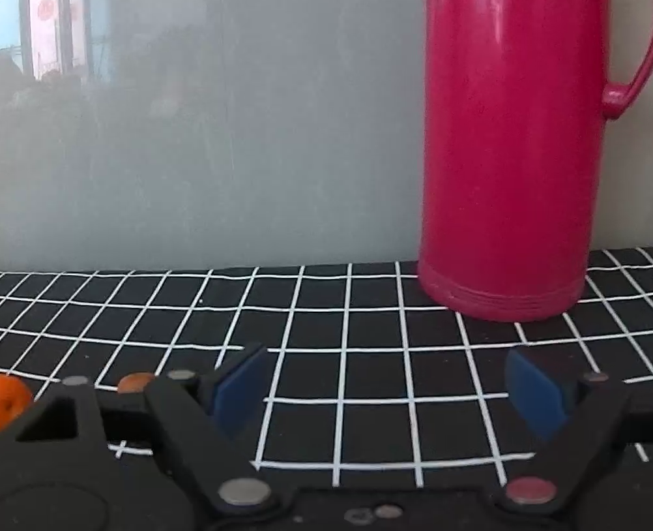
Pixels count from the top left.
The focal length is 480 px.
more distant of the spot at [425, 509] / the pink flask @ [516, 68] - The pink flask @ [516, 68].
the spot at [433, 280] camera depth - 34.6 centimetres.
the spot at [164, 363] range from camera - 29.6 centimetres.
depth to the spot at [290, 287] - 37.3 centimetres.
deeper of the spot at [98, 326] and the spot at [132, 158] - The spot at [132, 158].
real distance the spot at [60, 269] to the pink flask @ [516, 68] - 45.4 centimetres.
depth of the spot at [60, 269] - 45.3 centimetres.
